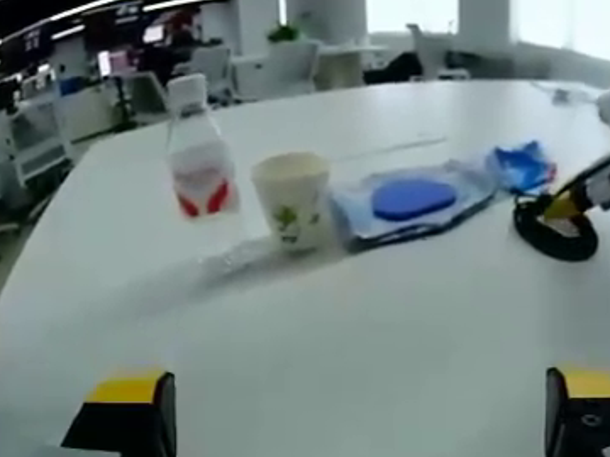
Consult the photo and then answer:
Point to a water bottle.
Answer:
(200, 165)

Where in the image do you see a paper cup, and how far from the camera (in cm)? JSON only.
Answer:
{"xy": [293, 198], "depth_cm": 31.3}

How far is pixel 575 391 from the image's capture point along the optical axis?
6.6 cm

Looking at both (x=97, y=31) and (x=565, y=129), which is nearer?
(x=565, y=129)

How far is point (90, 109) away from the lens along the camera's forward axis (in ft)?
11.823

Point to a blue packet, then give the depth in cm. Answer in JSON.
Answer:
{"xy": [521, 165], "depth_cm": 45.1}

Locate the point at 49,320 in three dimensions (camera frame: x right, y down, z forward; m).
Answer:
(-0.261, 0.092, 0.288)

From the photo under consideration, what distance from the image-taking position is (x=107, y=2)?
422.0 cm

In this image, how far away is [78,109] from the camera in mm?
3556

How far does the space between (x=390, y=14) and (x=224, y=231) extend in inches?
165.95

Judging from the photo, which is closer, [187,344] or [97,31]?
[187,344]

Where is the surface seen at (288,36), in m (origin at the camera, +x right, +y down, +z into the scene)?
(-0.209, -1.947, 3.290)

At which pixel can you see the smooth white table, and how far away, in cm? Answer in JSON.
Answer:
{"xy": [349, 313], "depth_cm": 27.2}

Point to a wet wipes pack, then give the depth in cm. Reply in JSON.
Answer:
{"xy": [415, 200], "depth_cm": 39.2}

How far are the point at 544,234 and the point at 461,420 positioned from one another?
228 millimetres

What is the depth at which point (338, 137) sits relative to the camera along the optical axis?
2.116 ft

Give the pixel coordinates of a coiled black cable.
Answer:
(554, 231)

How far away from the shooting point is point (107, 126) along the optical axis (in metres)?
3.761

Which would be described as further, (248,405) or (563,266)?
(563,266)

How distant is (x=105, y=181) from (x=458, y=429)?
0.658 metres

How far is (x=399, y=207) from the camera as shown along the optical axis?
38.0cm

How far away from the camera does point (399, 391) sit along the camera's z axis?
206mm

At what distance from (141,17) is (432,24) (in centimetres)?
282.2
